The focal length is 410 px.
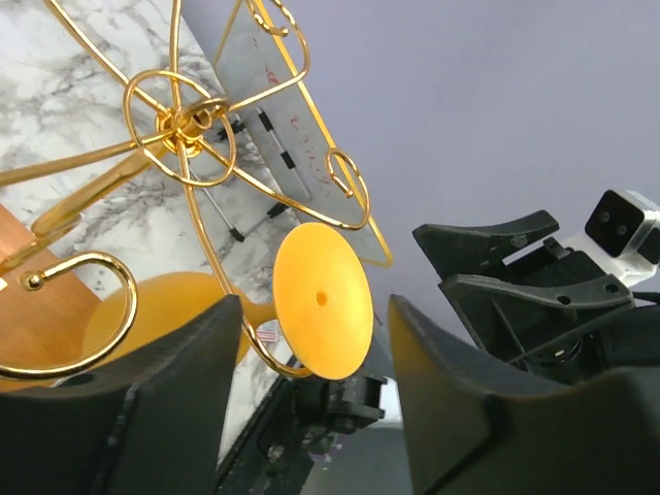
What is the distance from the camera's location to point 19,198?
405 mm

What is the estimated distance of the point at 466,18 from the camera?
538mm

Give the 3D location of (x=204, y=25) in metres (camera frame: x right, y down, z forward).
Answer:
(-0.216, -0.381, 0.672)

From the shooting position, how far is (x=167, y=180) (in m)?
0.55

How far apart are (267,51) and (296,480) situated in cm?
58.2

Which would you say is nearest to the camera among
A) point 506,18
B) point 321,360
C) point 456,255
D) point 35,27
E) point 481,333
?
point 321,360

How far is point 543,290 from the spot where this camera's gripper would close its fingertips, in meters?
0.19

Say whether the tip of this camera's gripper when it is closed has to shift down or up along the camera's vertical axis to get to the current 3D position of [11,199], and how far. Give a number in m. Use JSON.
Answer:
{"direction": "up", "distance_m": 0.072}

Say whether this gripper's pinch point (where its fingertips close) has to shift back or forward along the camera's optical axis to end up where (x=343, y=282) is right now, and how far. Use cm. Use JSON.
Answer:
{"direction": "forward", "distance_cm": 6.0}

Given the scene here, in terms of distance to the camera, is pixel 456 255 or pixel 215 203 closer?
pixel 456 255

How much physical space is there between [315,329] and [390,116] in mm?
543

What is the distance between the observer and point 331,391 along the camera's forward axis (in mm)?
561

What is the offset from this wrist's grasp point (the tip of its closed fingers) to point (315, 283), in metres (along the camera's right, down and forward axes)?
(-0.002, -0.004, 0.042)

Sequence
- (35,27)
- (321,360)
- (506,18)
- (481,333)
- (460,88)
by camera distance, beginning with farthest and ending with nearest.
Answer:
(460,88) → (506,18) → (35,27) → (481,333) → (321,360)

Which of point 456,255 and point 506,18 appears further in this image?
point 506,18

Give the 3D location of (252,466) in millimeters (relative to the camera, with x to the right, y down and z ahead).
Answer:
(-110, 288, 540)

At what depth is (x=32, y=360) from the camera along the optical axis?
36.3 cm

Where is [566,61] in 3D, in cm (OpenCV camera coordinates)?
(30.2, -24.7, 51.7)

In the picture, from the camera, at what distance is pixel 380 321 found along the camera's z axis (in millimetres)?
903

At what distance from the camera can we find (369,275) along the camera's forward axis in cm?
85.6

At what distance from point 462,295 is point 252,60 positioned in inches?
15.62

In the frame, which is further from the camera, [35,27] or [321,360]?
[35,27]

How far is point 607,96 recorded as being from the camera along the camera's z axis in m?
0.52

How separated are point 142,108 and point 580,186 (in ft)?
2.08

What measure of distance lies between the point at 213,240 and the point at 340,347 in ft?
1.45

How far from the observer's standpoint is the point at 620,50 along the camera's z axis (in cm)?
48.9

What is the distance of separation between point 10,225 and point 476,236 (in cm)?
41.9
